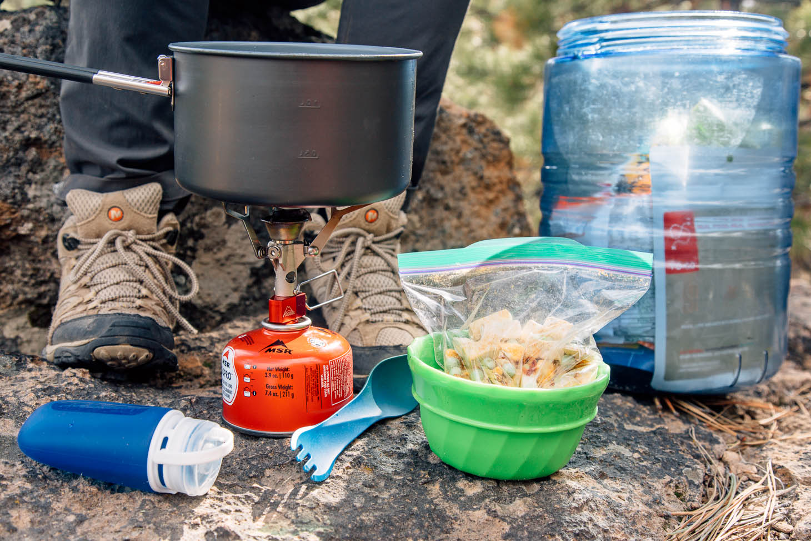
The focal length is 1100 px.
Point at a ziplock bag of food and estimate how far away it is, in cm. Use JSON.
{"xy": [521, 306], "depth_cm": 77.2}
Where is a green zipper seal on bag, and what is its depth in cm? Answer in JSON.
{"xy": [526, 256], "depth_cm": 77.7}
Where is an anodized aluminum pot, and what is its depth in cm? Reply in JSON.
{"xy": [294, 123], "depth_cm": 69.1}
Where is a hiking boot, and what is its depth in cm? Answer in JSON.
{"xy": [366, 284], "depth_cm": 95.9}
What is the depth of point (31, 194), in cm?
102.4
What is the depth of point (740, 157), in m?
0.939
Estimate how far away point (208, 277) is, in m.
1.085
